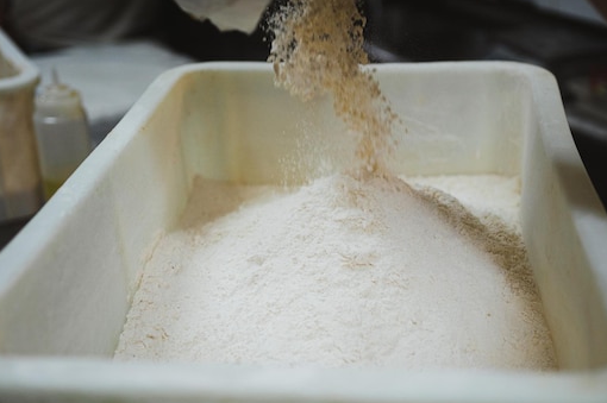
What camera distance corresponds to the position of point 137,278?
773mm

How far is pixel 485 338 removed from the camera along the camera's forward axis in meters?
0.65

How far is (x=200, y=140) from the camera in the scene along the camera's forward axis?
40.6 inches

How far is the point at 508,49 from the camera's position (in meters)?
2.16

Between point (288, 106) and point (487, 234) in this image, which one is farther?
point (288, 106)

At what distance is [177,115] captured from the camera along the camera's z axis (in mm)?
966

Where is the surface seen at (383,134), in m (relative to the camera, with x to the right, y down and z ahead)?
(0.11, -0.09, 0.93)

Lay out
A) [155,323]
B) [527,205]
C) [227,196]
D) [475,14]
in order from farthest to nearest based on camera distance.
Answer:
[475,14] → [227,196] → [527,205] → [155,323]

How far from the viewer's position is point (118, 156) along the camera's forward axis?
2.36ft

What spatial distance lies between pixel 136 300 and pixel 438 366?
0.33 meters

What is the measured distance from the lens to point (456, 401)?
380 mm

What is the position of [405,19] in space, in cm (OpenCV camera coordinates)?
(35, -62, 237)

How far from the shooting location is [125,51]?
2.42 metres

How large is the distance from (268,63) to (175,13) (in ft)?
5.68

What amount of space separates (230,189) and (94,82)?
116cm

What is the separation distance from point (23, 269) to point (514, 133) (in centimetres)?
71

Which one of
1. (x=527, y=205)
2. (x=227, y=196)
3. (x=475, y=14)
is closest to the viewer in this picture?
(x=527, y=205)

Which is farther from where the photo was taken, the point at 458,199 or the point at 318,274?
the point at 458,199

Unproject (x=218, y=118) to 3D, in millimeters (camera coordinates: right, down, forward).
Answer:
(-127, -124, 1035)

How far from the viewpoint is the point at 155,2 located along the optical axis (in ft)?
8.54

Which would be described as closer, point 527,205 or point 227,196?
point 527,205

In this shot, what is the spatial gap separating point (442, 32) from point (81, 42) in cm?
128

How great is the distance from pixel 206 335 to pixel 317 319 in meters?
0.11
